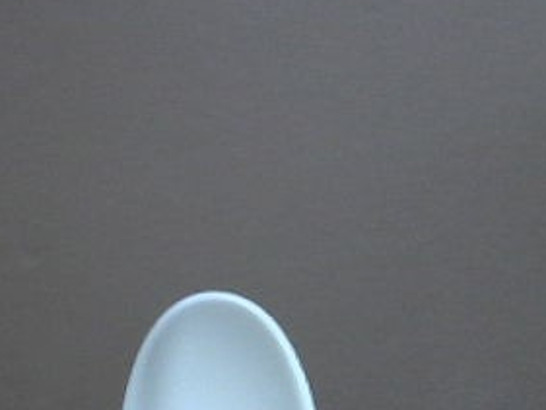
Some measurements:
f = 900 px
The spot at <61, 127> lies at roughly 24 cm from the camera.
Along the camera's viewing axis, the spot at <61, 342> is 24 cm out.
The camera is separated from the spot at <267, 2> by 25 cm.
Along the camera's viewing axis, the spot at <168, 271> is 24 cm out.
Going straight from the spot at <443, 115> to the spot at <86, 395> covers 13 cm.
